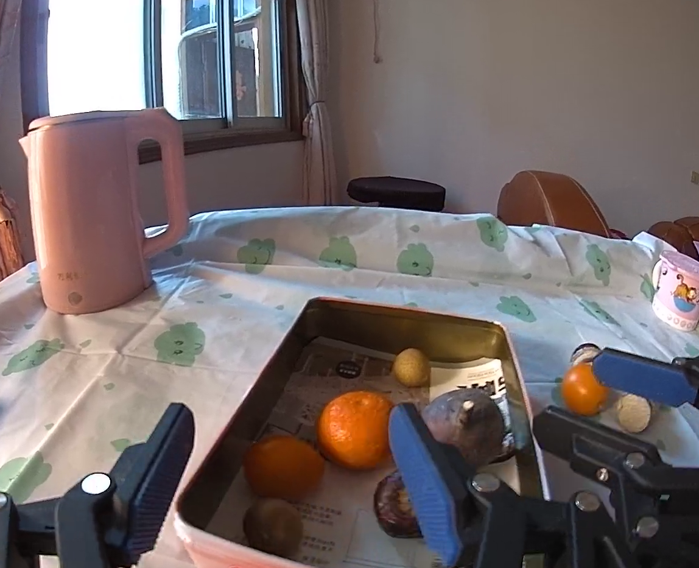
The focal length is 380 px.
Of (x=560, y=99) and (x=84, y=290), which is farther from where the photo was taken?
(x=560, y=99)

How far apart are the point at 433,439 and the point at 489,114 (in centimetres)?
255.5

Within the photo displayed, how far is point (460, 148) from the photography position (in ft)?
7.597

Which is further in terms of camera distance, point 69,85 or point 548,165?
point 548,165

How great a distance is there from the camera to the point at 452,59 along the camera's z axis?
209.7 cm

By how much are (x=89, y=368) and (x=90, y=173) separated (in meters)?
0.193

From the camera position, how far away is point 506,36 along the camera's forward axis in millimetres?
1909

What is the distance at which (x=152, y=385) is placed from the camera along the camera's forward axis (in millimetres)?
230

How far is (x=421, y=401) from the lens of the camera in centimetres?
24.0

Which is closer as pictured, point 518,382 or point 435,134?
point 518,382

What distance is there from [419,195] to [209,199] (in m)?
1.137

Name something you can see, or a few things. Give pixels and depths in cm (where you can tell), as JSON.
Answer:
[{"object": "window", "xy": [173, 26]}, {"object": "tin tray", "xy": [509, 364], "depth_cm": 22.3}]

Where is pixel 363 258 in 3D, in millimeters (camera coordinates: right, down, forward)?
(17, -30, 437)

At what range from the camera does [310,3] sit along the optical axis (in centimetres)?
181.7

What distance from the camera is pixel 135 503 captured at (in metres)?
0.059

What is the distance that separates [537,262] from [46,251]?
22.54 inches

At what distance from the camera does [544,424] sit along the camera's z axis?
0.394 ft

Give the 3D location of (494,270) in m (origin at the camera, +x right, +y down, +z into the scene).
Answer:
(0.180, -0.019, 0.436)
